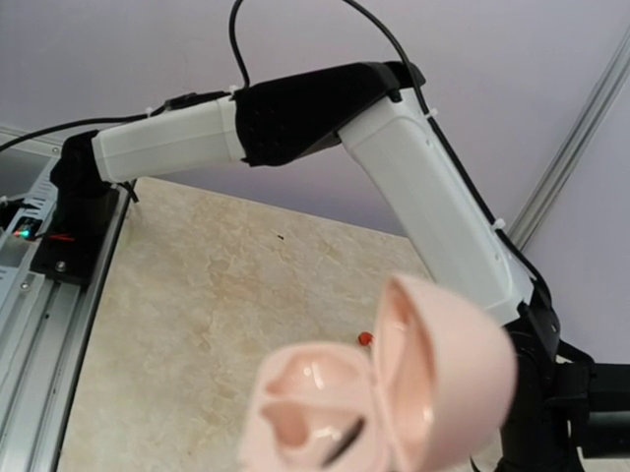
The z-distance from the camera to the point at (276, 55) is 72.6 centimetres.
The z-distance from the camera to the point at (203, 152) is 42.6 centimetres.
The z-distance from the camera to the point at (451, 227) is 33.9 centimetres.
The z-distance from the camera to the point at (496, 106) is 82.2 centimetres.
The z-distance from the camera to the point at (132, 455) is 39.0 centimetres.
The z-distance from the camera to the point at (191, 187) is 77.6 centimetres.
